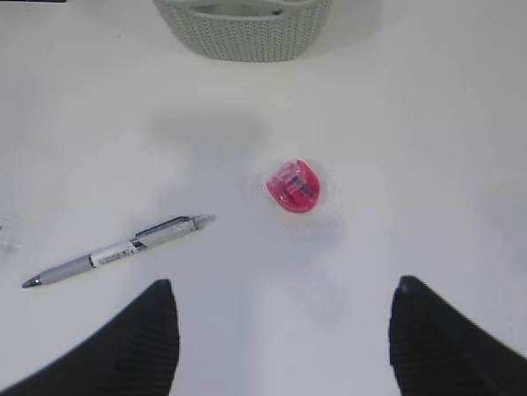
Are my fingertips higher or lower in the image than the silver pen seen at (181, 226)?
In the image, the fingertips appear lower than the silver pen seen at (181, 226).
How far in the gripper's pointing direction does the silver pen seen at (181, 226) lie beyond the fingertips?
Roughly 21.4 cm.
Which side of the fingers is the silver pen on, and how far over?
My estimate is 7.7 cm left.
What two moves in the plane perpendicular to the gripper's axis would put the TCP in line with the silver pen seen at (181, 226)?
It's 7.7 cm left and 9.3 cm down.
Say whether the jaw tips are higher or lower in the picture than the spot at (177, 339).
The jaw tips are higher in the picture.
